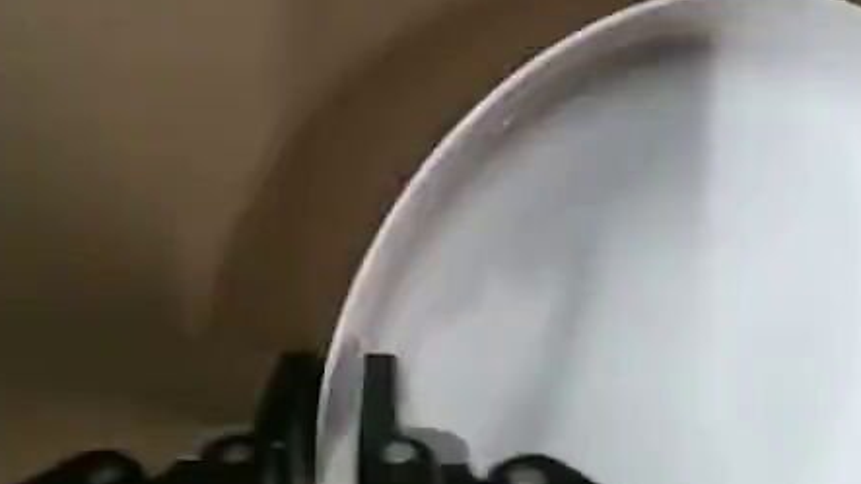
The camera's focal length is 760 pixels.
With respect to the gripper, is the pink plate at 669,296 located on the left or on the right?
right
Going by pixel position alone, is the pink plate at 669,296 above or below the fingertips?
above
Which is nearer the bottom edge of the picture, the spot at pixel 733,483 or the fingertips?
the spot at pixel 733,483
